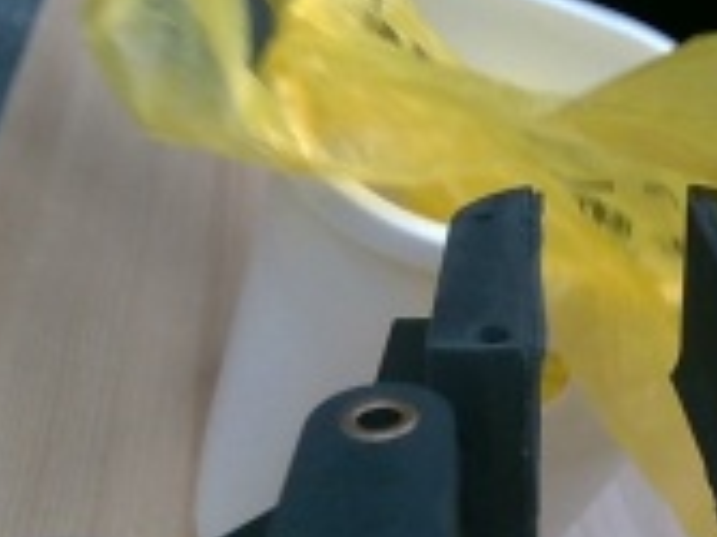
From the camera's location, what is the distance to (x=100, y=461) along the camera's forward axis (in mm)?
301

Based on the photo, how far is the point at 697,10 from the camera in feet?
4.39

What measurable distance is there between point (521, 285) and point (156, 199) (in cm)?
31.7

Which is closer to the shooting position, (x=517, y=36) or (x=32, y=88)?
(x=517, y=36)

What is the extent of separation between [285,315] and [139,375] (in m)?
0.11

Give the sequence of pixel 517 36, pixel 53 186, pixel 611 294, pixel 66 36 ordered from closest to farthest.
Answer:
pixel 611 294, pixel 517 36, pixel 53 186, pixel 66 36

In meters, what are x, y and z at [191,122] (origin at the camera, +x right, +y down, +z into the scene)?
(-0.032, -0.029, 0.189)

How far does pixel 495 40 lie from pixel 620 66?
3.9 centimetres

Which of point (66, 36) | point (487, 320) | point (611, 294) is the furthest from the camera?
point (66, 36)

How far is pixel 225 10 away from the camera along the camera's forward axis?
19.3 cm

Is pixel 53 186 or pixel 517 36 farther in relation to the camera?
pixel 53 186

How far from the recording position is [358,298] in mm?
207

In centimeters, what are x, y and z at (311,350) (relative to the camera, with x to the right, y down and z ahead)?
(-1.0, 1.9, 22.5)

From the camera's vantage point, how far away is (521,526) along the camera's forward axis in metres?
0.08

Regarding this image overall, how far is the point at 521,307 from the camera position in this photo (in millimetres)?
79

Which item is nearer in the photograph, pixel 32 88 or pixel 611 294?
pixel 611 294

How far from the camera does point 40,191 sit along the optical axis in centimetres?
37.1

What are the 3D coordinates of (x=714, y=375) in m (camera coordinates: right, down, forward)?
(0.034, 0.010, 0.085)

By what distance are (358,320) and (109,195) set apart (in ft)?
0.65

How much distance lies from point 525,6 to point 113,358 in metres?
0.17

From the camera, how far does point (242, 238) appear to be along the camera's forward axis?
1.256ft

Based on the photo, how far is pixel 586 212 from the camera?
0.15 meters

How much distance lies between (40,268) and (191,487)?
0.322 ft
